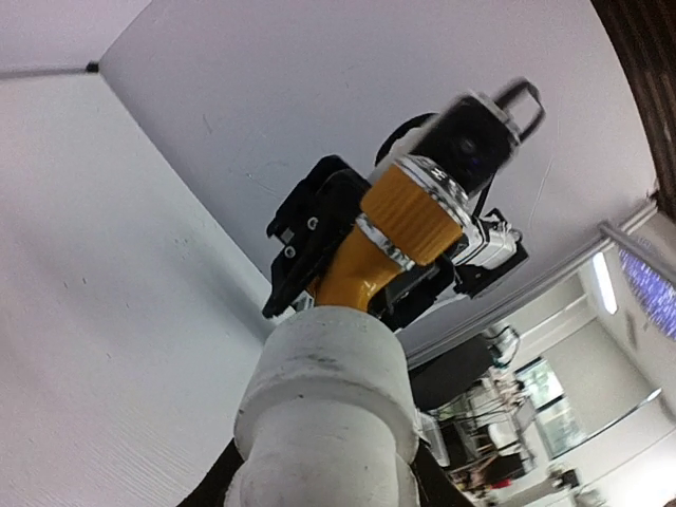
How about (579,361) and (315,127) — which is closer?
(315,127)

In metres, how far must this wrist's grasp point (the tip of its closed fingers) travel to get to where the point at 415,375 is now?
1.452

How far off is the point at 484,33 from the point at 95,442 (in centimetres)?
87.2

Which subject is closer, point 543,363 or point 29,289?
point 29,289

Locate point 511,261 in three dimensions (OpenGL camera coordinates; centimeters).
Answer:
(26.5, -2.1, -47.7)

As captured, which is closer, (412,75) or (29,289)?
(29,289)

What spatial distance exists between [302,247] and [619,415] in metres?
5.390

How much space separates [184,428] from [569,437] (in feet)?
17.208

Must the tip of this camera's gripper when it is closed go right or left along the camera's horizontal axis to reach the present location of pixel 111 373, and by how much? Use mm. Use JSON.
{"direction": "left", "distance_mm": 251}

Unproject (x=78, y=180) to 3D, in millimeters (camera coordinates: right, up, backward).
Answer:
(-378, 101, -446)

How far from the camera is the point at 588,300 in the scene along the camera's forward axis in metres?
4.307

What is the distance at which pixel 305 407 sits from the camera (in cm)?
7.1

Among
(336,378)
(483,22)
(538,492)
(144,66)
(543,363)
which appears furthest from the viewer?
(543,363)

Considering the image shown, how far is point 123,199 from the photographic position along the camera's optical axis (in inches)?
20.35

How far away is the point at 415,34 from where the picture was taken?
1.933 ft

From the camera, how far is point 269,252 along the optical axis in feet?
2.610

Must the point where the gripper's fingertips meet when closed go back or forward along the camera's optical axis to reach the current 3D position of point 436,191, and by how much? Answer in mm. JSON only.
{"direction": "forward", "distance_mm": 43}

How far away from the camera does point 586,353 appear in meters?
4.180

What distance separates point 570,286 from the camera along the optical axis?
4.325m

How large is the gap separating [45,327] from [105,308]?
0.091m

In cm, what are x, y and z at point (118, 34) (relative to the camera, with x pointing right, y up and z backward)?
(-45.9, 46.4, -59.7)

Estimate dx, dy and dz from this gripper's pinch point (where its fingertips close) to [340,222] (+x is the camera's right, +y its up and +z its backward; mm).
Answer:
(5, 63, -71)

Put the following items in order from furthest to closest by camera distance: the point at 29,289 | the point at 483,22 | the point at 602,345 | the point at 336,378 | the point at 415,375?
the point at 602,345 → the point at 415,375 → the point at 483,22 → the point at 29,289 → the point at 336,378

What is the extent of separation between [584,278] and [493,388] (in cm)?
283.1

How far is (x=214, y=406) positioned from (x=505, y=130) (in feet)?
1.575

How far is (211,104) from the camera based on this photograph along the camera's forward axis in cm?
67.0

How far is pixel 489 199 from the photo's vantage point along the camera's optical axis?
71.4 cm
